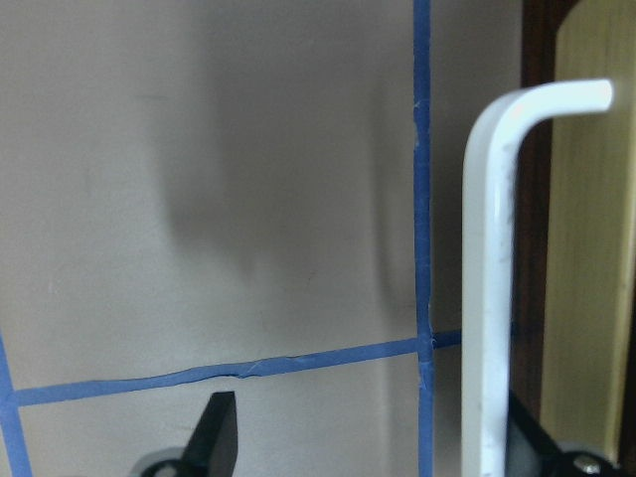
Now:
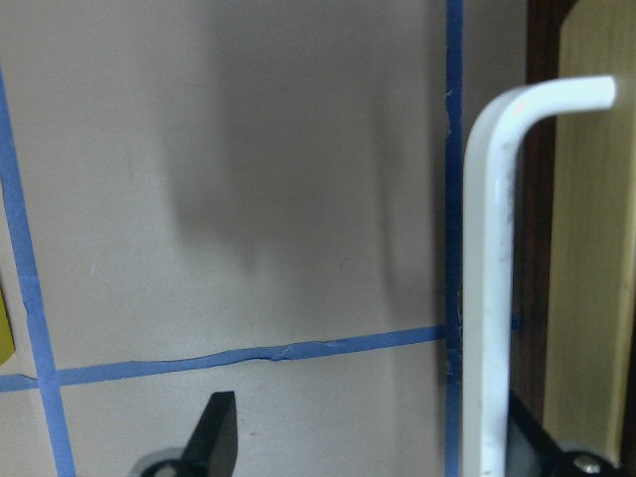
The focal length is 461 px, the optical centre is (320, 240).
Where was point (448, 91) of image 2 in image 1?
[416, 103]
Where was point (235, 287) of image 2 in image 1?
[199, 303]
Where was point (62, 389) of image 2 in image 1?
[20, 409]
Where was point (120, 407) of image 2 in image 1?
[82, 427]
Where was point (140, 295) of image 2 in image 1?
[101, 313]
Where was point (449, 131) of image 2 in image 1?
[418, 143]
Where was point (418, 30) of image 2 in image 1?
[385, 40]
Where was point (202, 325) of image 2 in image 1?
[166, 342]
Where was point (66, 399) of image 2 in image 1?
[25, 420]
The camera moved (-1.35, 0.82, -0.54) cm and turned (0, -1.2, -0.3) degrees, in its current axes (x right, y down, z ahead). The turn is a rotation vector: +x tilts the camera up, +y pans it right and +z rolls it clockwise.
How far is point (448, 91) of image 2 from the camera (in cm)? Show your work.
In image 1: (416, 103)
Lens distortion: small
Corrected for the turn = (416, 103) rotated by (0, 1.2, 0.3) degrees = (427, 103)
Parallax in x = 427 - 448 = -21 px
Pixels from centre = 427 - 320 = 107 px
Depth = (focal length * move right - pixels from centre * move ahead) / parallax = (461 * (-1.35) - 107 * (-0.54)) / (-21) = (-622.35 - (-57.78)) / (-21) = -564.57 / (-21) = 26.9 cm
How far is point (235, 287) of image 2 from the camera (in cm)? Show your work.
In image 1: (199, 303)
Lens distortion: small
Corrected for the turn = (199, 303) rotated by (0, 1.2, 0.3) degrees = (209, 302)
Parallax in x = 209 - 235 = -26 px
Pixels from centre = 209 - 320 = -111 px
Depth = (focal length * move right - pixels from centre * move ahead) / parallax = (461 * (-1.35) - (-111) * (-0.54)) / (-26) = (-622.35 - 59.94) / (-26) = -682.29 / (-26) = 26.2 cm
